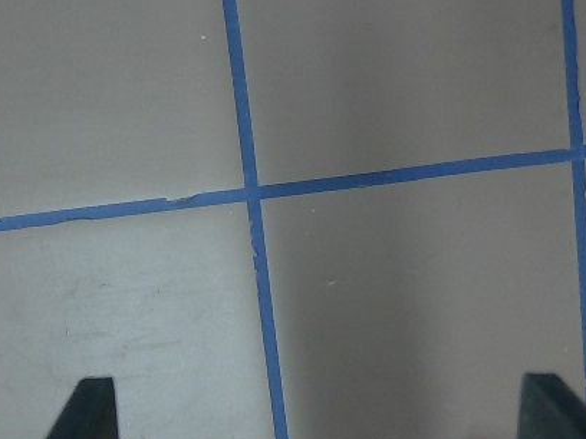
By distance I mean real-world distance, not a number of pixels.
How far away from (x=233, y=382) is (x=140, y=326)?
8.2 cm

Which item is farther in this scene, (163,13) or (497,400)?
(497,400)

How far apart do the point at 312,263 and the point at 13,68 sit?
0.843 ft

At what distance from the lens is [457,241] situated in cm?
50.0

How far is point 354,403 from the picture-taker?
1.675ft

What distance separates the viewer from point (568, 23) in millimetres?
487

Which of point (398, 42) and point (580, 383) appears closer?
point (398, 42)

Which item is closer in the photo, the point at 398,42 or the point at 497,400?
the point at 398,42

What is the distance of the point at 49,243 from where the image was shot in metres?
0.49

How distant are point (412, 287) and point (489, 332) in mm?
67

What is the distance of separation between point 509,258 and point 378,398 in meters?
0.14

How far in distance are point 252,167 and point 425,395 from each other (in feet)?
0.71

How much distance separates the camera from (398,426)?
51.4cm

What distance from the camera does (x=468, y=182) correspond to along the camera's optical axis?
0.50 metres

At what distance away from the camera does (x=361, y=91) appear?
486mm

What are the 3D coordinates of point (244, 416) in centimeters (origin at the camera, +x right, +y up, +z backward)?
(-3.7, -15.0, -50.8)

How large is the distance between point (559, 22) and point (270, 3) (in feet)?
0.68

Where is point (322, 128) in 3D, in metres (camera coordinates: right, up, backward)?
(0.021, 0.066, -0.488)

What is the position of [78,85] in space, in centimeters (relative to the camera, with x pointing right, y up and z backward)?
(-15.4, 9.6, -47.7)

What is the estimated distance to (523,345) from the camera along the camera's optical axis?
51.1 centimetres

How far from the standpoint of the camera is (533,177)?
0.50 m
